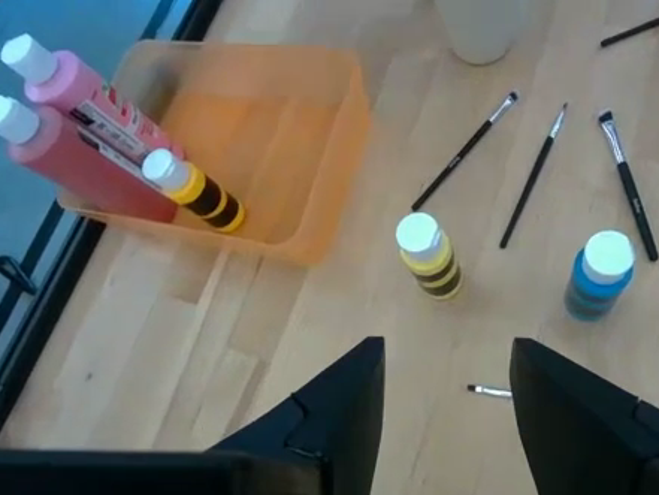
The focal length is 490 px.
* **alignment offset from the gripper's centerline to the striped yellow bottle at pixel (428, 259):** Right by 1 cm, then down by 4 cm.
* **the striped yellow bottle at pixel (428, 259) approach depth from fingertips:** 20 cm.
